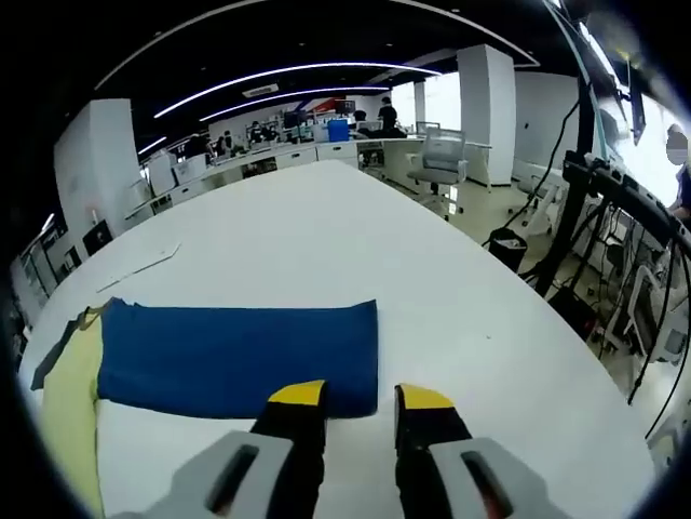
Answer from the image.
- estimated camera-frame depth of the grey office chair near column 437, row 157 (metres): 2.1
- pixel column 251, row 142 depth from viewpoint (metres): 4.4
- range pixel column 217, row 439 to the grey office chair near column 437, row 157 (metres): 2.6
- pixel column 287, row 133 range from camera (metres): 4.7
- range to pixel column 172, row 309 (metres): 0.2
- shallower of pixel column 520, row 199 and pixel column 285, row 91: pixel column 520, row 199
